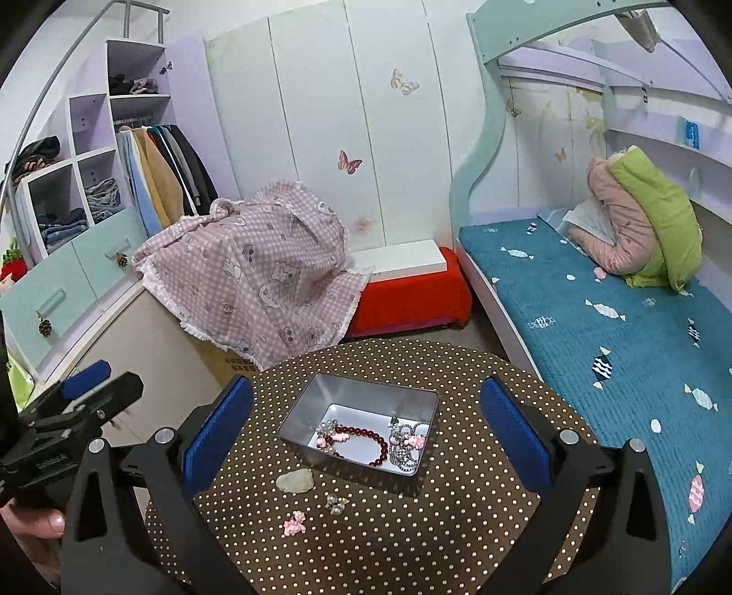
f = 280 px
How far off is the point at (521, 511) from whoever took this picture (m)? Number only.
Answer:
0.181
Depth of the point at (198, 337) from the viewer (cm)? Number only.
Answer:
91.5
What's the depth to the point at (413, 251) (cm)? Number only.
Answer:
143.1
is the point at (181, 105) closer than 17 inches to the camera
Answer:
nope
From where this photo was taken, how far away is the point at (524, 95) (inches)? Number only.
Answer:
40.7
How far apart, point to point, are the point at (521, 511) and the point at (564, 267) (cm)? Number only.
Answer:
110.5
